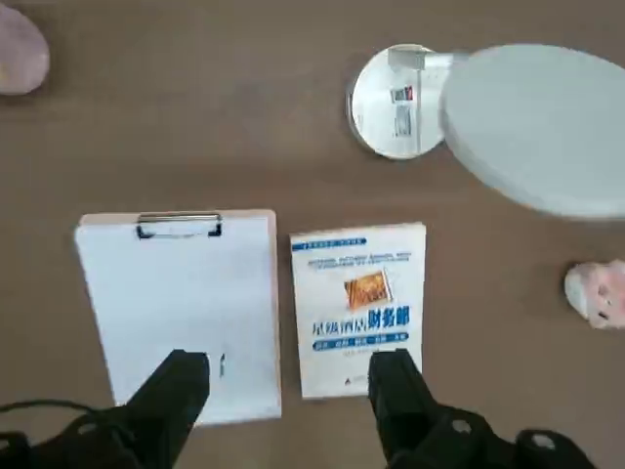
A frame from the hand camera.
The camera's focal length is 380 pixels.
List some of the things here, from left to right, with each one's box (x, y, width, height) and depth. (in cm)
1. clipboard with white paper: [75, 210, 206, 214]; 45.8 cm
2. white book: [291, 223, 135, 176]; 48.8 cm
3. pink pig figurine: [564, 260, 61, 69]; 48.4 cm

